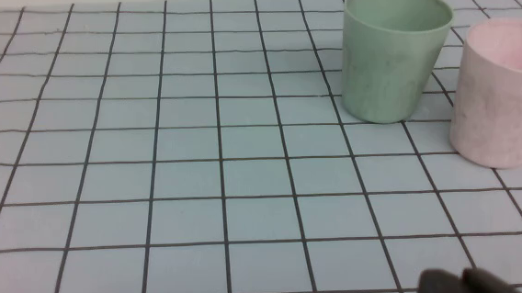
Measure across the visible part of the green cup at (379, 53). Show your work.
Physical size ≈ 6.1 cm
Edges: (343, 52), (437, 57)
Apparent size = sqrt((437 - 343)^2 + (57 - 52)^2) = 94 px
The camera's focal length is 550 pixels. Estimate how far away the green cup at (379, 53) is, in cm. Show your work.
Depth = focal length * physical size / apparent size = 550 * 6.1 / 94 = 35.7 cm
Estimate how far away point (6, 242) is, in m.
0.31
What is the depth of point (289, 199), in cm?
34.1
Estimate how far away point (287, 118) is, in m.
0.40
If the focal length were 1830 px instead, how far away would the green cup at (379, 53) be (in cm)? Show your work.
Depth = focal length * physical size / apparent size = 1830 * 6.1 / 94 = 118.8 cm
